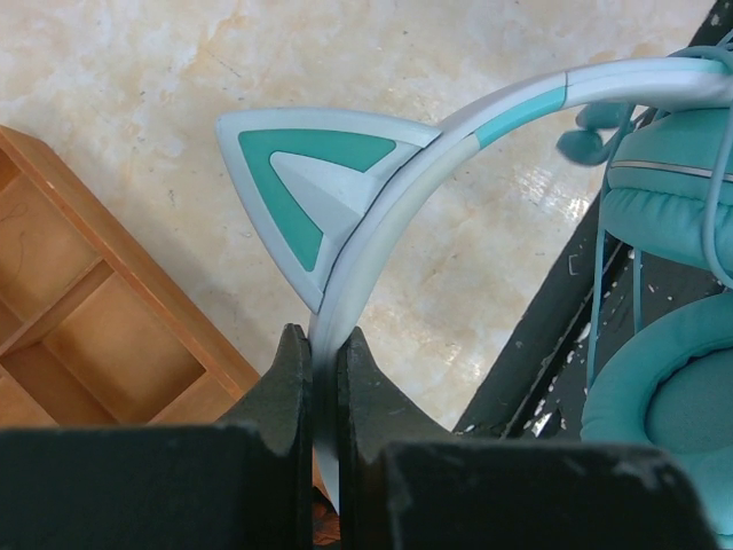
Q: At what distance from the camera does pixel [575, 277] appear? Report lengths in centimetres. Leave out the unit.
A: 33.0
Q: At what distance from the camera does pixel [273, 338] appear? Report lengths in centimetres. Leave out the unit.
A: 31.1
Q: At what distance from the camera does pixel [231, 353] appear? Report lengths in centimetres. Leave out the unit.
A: 29.6
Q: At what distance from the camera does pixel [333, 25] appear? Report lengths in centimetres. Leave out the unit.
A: 30.1
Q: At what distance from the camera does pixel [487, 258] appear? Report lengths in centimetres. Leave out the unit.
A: 32.1
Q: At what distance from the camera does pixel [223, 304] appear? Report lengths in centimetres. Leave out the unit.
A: 30.7
